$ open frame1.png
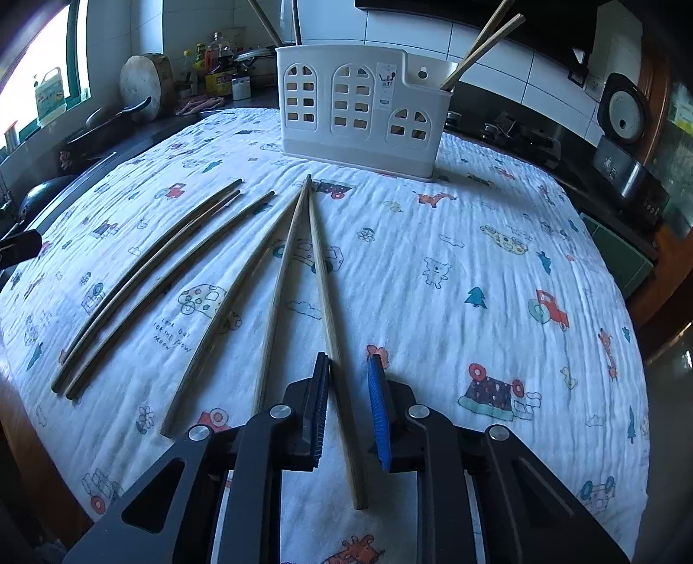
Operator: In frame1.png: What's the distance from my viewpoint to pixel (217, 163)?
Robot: 11.0 inches
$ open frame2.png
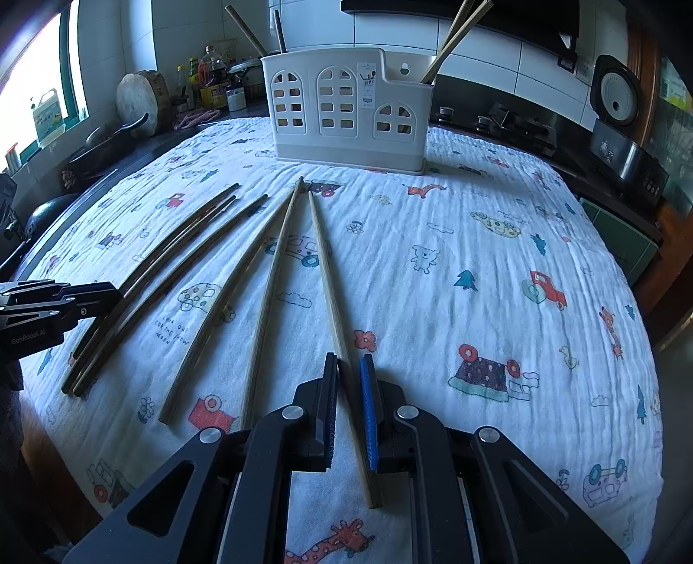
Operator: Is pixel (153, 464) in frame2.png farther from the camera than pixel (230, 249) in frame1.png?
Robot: no
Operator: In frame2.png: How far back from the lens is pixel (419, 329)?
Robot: 5.6 inches
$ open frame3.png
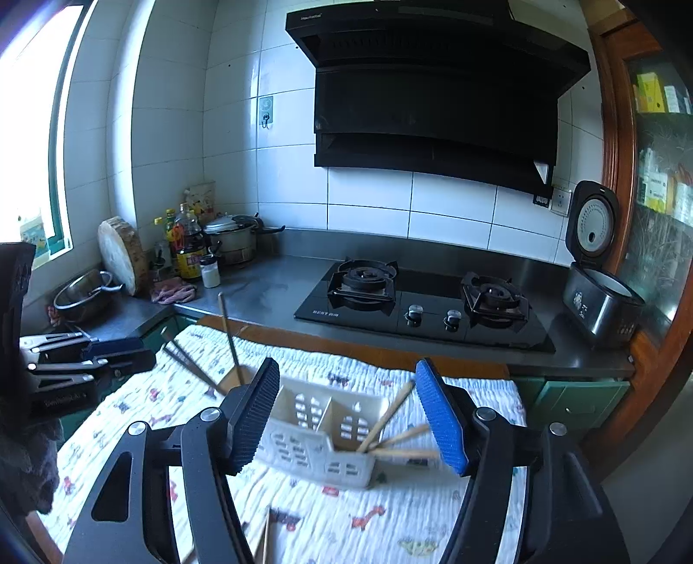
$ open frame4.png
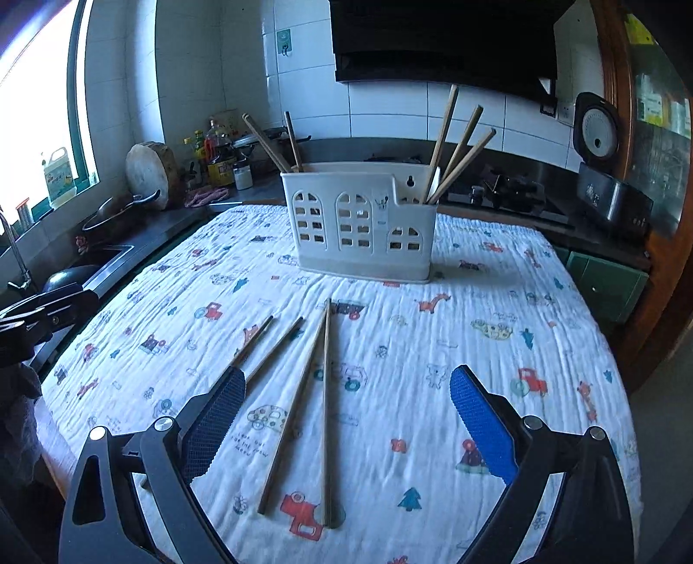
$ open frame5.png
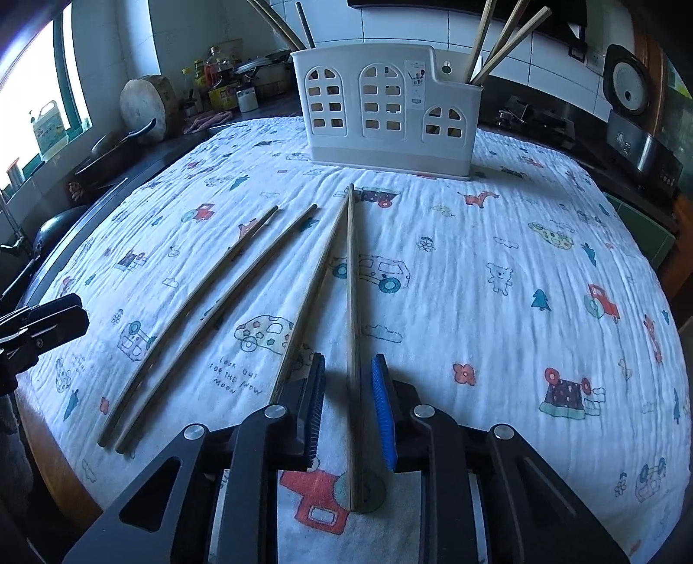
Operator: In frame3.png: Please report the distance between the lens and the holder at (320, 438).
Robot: 9.3 inches
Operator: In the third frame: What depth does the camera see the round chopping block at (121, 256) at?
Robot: 26.3 inches
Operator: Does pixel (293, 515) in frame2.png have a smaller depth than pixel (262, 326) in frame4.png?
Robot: yes
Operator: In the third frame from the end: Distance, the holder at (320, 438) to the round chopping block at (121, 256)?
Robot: 35.6 inches
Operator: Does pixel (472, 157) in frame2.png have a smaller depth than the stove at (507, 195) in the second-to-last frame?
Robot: yes
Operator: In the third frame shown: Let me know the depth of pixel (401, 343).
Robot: 24.7 inches
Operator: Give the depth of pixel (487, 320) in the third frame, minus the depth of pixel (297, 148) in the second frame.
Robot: 16.9 inches
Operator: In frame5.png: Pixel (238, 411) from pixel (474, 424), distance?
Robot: 4.5 inches
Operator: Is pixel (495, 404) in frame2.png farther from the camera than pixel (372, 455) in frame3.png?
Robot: no
